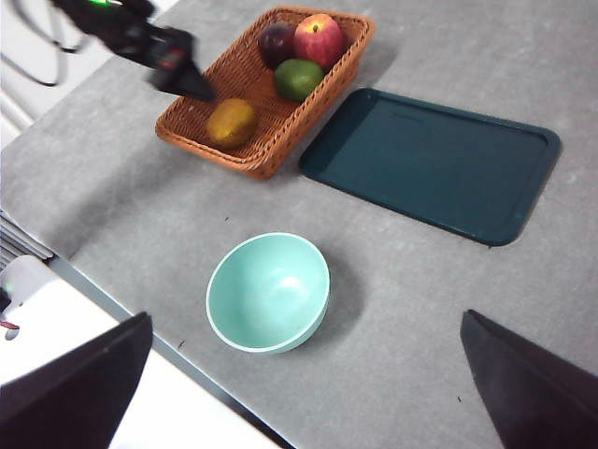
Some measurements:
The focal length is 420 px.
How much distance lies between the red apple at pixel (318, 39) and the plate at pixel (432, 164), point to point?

0.228 m or so.

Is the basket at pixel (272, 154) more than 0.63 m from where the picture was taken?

No

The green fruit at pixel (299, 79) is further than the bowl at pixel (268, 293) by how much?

The gap is 0.112 m.

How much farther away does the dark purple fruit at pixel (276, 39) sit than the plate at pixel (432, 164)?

Around 0.100 m deeper.

